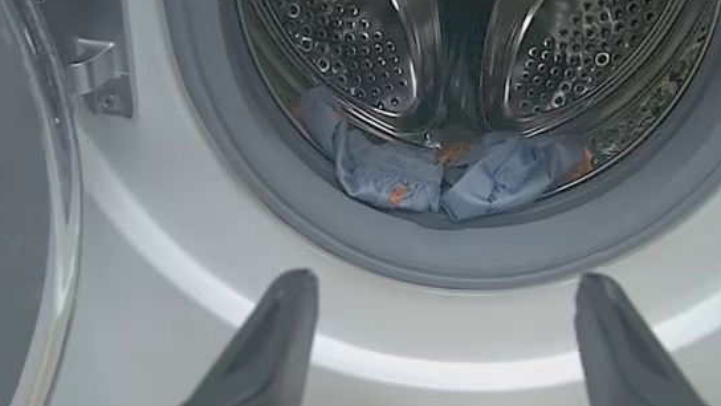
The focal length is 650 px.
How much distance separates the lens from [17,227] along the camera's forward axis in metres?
0.238

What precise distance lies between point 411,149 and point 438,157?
0.020 metres

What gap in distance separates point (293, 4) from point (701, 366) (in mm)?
364

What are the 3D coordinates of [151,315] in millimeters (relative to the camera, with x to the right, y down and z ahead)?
(-134, 74, 451)

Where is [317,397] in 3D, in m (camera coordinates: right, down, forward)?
(-0.030, 0.141, 0.479)

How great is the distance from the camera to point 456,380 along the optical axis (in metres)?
0.464

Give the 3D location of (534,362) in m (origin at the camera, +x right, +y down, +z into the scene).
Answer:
(0.125, 0.116, 0.457)

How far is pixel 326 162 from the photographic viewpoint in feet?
1.504

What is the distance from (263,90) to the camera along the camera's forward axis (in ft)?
1.352

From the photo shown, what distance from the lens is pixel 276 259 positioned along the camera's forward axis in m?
0.438

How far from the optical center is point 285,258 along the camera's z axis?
436 mm

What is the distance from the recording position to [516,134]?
1.536 ft

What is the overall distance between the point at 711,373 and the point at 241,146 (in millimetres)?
345

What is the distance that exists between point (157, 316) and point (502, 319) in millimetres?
230

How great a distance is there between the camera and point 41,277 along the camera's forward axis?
23.7 cm

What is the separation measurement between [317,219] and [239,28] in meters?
0.123

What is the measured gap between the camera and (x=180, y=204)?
0.420m

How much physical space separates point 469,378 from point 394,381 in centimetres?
5.4
